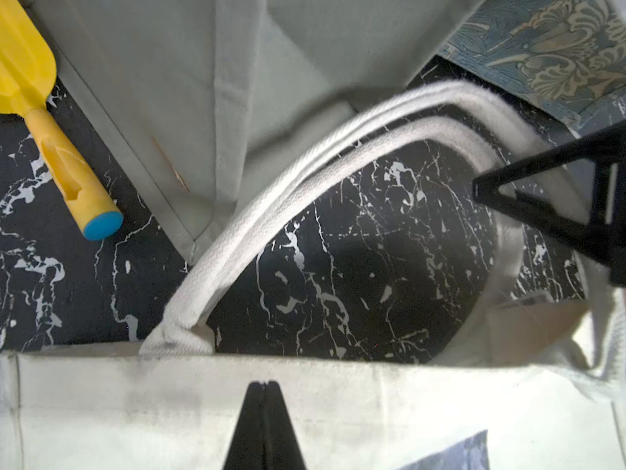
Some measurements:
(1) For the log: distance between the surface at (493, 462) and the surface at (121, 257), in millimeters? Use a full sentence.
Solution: In the real scene, the surface at (493, 462) and the surface at (121, 257) are separated by 260 mm, point to point.
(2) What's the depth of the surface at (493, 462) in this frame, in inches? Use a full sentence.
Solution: The distance between the lens and the surface at (493, 462) is 7.5 in.
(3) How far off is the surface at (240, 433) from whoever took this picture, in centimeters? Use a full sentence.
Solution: The surface at (240, 433) lies at roughly 7.0 cm from the camera.
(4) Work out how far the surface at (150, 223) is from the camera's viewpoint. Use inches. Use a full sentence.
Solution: The camera sees the surface at (150, 223) at a depth of 7.9 in.
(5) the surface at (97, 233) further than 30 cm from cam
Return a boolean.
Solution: False
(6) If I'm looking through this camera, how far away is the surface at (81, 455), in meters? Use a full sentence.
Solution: Measured from the camera, the surface at (81, 455) is 0.134 m away.
